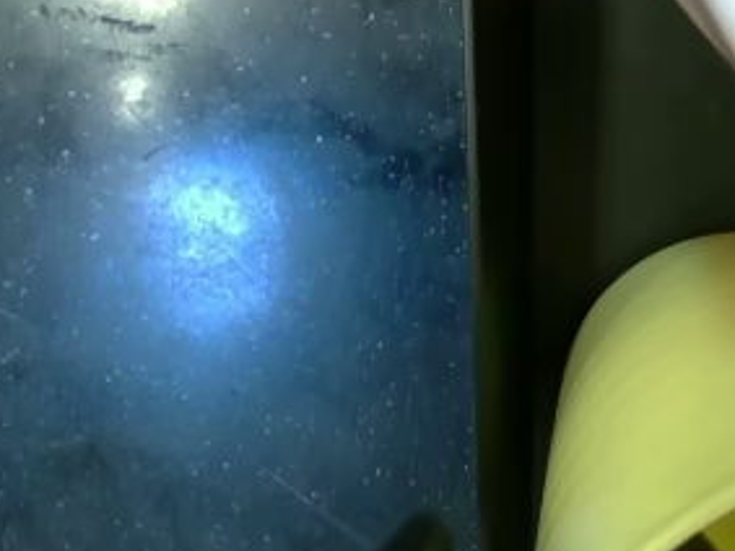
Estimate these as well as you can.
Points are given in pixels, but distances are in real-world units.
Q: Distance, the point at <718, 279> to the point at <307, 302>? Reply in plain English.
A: distance from the point at <718, 279> to the point at <307, 302> is roughly 6.8 cm
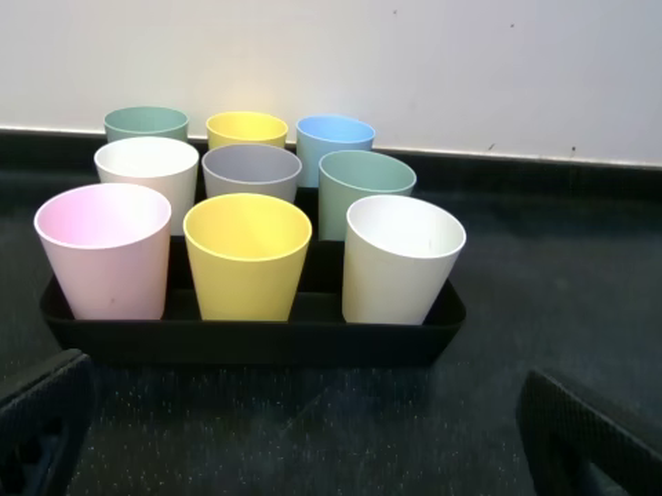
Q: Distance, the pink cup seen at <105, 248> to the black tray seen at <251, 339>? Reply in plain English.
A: distance from the pink cup seen at <105, 248> to the black tray seen at <251, 339> is roughly 9.7 cm
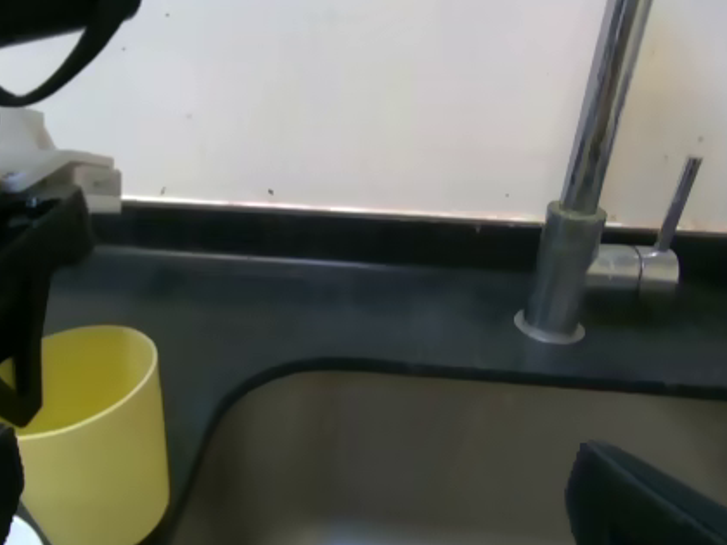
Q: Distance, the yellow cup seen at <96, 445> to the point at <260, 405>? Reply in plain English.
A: distance from the yellow cup seen at <96, 445> to the point at <260, 405> is roughly 14.8 cm
